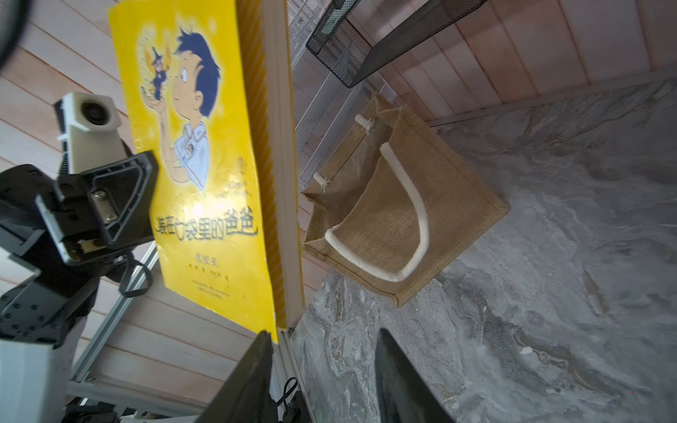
The yellow cartoon-cover book at (197, 164) — depth, in cm?
=> 15.4 cm
The tan canvas bag at (403, 219) — depth, in cm?
=> 37.2 cm
The spot at (379, 259) — depth, in cm?
=> 39.2 cm
The spot at (424, 310) — depth, in cm?
=> 41.7 cm
The spot at (508, 322) — depth, in cm?
=> 31.1 cm
